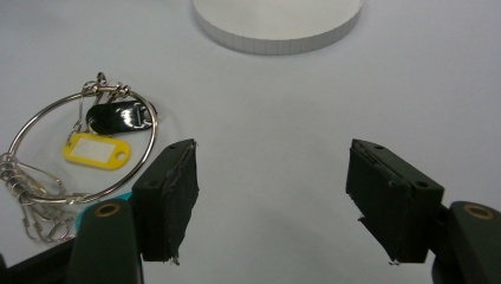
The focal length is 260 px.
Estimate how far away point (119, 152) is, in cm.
17.7
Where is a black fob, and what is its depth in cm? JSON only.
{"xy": [114, 116], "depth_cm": 18.3}
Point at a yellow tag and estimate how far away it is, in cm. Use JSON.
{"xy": [98, 149], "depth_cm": 17.8}
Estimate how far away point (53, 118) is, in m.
0.198
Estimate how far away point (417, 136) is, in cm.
17.7
